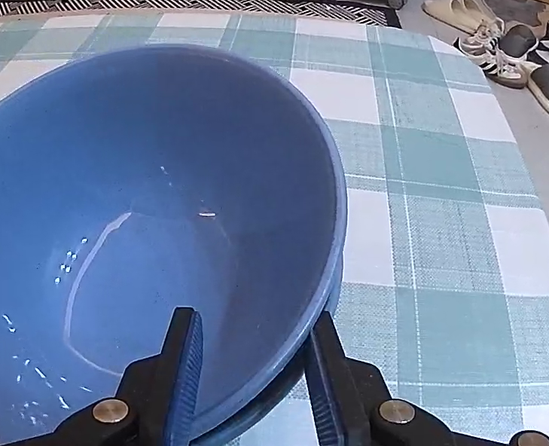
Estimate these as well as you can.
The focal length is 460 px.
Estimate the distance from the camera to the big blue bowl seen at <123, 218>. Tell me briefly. That's 0.225 m.
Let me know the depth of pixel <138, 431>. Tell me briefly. Estimated at 0.074 m.
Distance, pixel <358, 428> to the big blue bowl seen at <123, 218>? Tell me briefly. Looks like 0.179 m.
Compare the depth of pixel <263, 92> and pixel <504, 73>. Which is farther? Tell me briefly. My answer is pixel <504, 73>.
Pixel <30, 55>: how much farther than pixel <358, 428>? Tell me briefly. Looks like 0.402 m.
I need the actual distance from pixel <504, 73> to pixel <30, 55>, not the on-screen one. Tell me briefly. Somewhere around 1.494 m.
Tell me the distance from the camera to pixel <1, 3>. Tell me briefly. Roughly 1.752 m from the viewpoint.
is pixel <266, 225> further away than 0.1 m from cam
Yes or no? yes
